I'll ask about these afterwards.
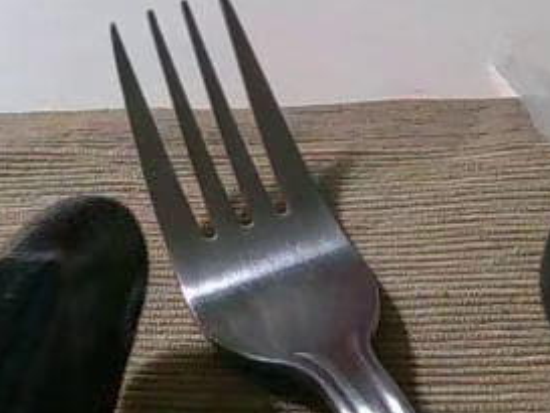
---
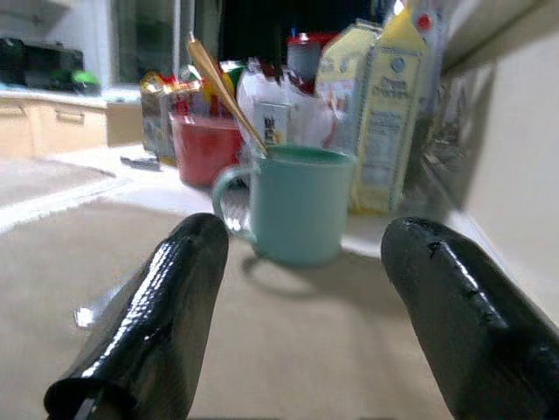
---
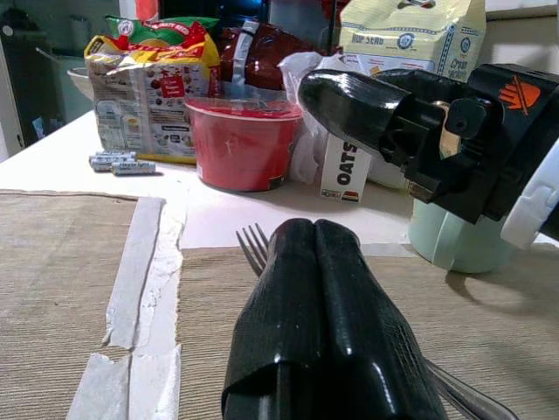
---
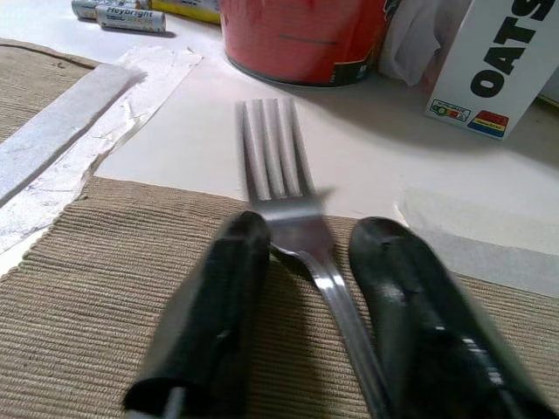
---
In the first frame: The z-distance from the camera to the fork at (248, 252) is 4.8 inches.
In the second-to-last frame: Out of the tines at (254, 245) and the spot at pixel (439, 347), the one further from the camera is the tines at (254, 245).
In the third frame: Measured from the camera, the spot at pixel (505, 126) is 5.0 inches away.
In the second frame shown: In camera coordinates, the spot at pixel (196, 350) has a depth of 2.9 inches.
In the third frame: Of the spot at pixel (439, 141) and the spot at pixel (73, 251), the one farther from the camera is the spot at pixel (73, 251).
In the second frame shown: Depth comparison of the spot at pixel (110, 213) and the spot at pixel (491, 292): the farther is the spot at pixel (110, 213).
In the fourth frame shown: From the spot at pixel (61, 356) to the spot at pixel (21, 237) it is 1.8 inches.
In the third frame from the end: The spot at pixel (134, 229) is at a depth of 12.1 inches.
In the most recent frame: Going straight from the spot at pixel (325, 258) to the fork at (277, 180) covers 1.6 inches.
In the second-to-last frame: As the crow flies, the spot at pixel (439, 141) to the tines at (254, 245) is 7.1 inches.
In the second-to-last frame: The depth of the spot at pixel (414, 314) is 9.0 inches.
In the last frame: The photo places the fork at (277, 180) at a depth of 5.4 inches.
